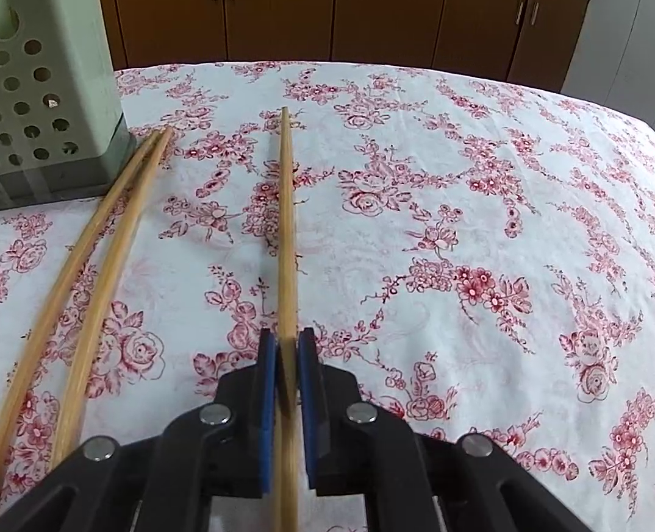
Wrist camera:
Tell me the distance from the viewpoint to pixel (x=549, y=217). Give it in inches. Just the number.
7.4
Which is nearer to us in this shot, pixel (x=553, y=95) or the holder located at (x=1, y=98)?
holder located at (x=1, y=98)
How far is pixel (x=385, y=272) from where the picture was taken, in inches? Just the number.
6.0
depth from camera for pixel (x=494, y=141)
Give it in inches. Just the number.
9.1
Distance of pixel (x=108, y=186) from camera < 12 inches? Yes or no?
Yes
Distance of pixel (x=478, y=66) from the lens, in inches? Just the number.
49.9
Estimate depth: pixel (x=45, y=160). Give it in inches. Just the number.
5.5
